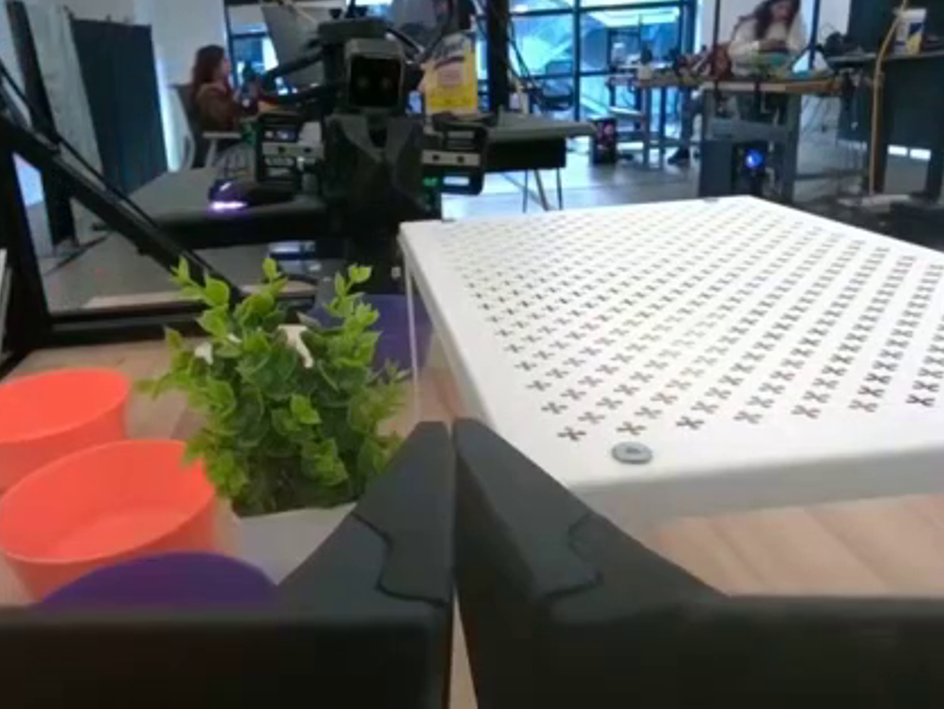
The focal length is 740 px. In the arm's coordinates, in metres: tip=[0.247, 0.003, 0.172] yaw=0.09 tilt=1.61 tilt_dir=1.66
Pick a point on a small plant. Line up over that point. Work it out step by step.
Small plant: at (293, 449)
Going straight down, the gripper lands at: (457, 673)
Error right in the picture: about -0.054 m
Error up in the picture: about 0.185 m
Picture right, in the arm's axes = (cos(yaw), sin(yaw)) = (cos(0.09), sin(0.09)) = (0.996, 0.090)
Picture up, in the arm's axes = (-sin(yaw), cos(yaw)) = (-0.090, 0.996)
Move = error right * picture right + error up * picture up = -0.054 * (0.996, 0.090) + 0.185 * (-0.090, 0.996) = (-0.070, 0.179) m
New position = tip + move = (0.247, 0.003) + (-0.070, 0.179) = (0.177, 0.182) m
Length of the move = sqrt((-0.070)^2 + 0.179^2) = 0.192 m
Lined up to begin with (within 0.02 m)? 0.192 >= 0.02, so no
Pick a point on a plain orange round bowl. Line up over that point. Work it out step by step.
Plain orange round bowl: at (112, 506)
Going straight down, the gripper lands at: (457, 673)
Error right in the picture: about -0.184 m
Error up in the picture: about 0.288 m
Picture right, in the arm's axes = (cos(yaw), sin(yaw)) = (cos(0.09), sin(0.09)) = (0.996, 0.090)
Picture up, in the arm's axes = (-sin(yaw), cos(yaw)) = (-0.090, 0.996)
Move = error right * picture right + error up * picture up = -0.184 * (0.996, 0.090) + 0.288 * (-0.090, 0.996) = (-0.209, 0.270) m
New position = tip + move = (0.247, 0.003) + (-0.209, 0.270) = (0.038, 0.273) m
Length of the move = sqrt((-0.209)^2 + 0.270^2) = 0.341 m
Lined up to begin with (within 0.02 m)? 0.341 >= 0.02, so no
